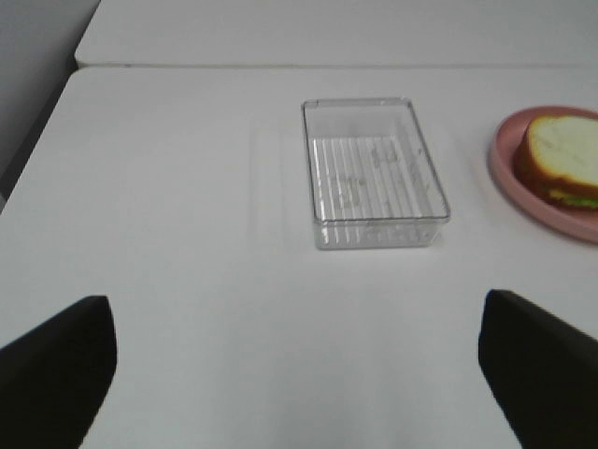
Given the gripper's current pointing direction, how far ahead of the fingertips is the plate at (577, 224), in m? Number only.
0.321
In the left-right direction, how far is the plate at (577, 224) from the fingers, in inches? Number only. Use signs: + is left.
-11.2
